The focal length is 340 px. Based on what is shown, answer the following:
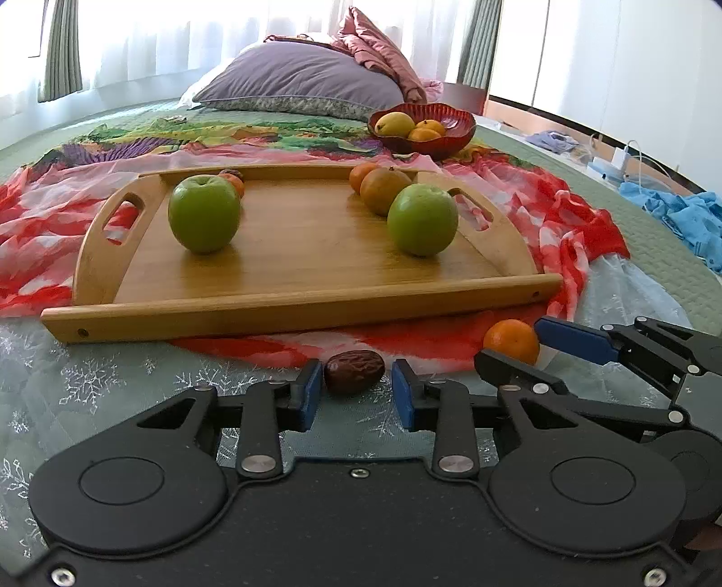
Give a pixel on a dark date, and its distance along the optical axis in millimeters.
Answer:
(354, 371), 157 millimeters

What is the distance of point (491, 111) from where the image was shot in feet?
5.00

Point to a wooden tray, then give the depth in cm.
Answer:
[293, 303], 17.8 cm

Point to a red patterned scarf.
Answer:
(45,253)

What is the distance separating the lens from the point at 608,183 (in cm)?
73.0

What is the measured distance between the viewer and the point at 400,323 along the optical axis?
21.0 cm

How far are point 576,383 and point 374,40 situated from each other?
121.7 cm

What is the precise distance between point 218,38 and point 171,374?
1.66 metres

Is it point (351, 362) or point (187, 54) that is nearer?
point (351, 362)

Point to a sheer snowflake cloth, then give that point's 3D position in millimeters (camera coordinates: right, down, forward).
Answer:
[90,384], at (-145, 54, 133)

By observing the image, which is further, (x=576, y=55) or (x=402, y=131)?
(x=576, y=55)

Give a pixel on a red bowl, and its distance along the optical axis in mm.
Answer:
[451, 145], 548 mm

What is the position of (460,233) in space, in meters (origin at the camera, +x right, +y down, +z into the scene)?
(0.097, -0.049, 0.311)

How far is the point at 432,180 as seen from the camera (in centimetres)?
38.4

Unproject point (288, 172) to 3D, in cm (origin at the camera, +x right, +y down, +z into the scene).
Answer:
(-8.1, -12.9, 36.8)

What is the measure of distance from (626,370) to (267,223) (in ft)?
1.02

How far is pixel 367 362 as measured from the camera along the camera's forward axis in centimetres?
16.1

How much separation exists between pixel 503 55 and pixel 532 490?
1.89 metres

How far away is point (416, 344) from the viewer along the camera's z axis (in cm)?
19.4

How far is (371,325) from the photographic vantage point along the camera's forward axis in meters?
0.20

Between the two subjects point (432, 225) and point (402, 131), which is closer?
point (432, 225)

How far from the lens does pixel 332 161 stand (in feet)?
1.55
